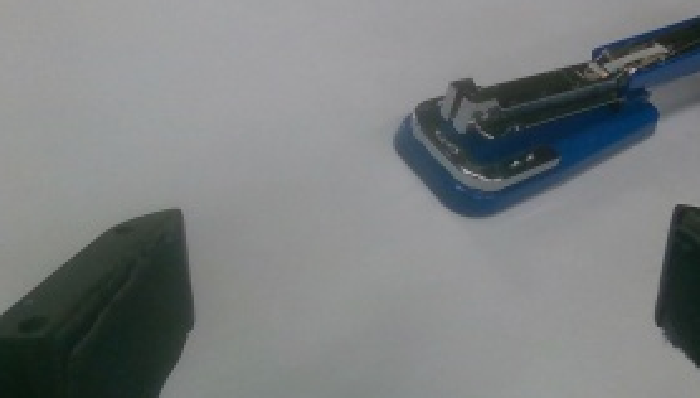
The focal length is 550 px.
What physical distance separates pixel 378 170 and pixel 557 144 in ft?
0.26

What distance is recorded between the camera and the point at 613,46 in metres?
0.26

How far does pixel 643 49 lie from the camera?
26.3cm

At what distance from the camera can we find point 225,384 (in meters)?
0.16

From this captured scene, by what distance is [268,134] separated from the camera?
0.23 meters

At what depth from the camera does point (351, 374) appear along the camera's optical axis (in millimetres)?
166

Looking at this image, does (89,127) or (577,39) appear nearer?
(89,127)

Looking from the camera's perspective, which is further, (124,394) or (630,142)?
(630,142)

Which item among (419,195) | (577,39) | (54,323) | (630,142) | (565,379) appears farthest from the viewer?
(577,39)

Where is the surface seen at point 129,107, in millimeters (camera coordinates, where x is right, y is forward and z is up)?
(-94, 237, 39)

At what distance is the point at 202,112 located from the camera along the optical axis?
0.24 metres

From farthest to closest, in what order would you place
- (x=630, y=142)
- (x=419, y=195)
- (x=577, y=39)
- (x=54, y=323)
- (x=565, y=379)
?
(x=577, y=39)
(x=630, y=142)
(x=419, y=195)
(x=565, y=379)
(x=54, y=323)

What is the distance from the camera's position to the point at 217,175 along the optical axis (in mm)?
216

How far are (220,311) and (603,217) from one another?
0.518 feet

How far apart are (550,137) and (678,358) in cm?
10.0

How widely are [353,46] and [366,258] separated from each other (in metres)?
0.14

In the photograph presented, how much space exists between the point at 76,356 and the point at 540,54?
0.30 metres

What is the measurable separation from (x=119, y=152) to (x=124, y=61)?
63mm

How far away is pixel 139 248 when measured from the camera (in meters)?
0.08

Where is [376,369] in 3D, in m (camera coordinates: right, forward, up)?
(0.008, 0.168, -0.052)

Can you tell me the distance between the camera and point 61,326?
6.2cm

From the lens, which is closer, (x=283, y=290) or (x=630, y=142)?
(x=283, y=290)

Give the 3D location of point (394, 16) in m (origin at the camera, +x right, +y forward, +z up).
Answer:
(0.026, 0.318, 0.107)
